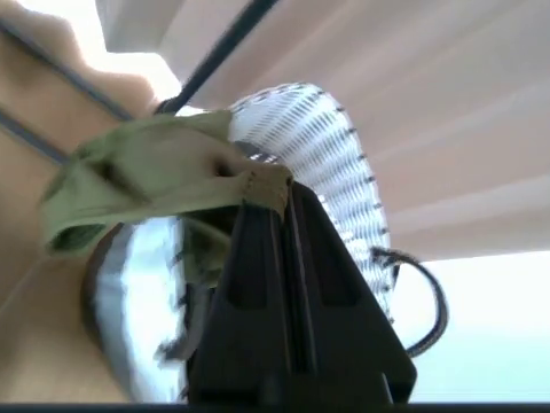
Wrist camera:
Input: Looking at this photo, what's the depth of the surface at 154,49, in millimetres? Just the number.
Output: 818
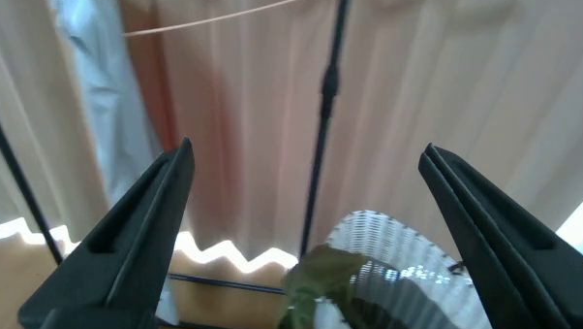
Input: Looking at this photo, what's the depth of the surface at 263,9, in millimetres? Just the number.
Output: 695
